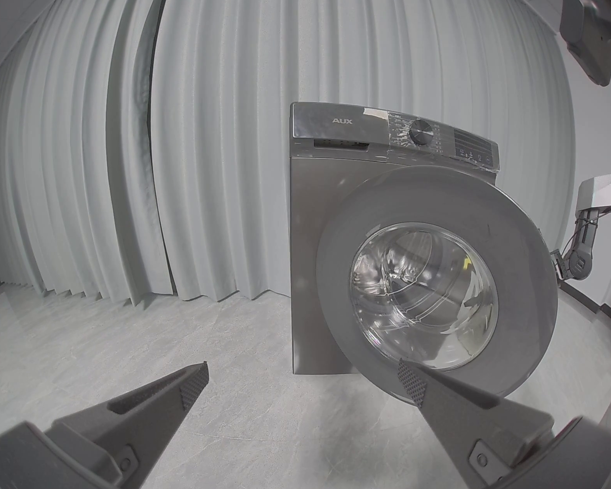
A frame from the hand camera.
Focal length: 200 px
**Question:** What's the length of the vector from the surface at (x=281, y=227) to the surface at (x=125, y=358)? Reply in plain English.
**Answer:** Somewhere around 97.5 cm.

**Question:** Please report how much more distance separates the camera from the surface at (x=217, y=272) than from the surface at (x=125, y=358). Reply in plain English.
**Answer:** Around 44.0 cm deeper.

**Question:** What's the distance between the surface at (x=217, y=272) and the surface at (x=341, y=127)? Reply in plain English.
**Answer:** That's roughly 94.6 cm.

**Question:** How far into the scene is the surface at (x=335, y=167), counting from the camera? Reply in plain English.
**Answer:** 43.1 cm, roughly.

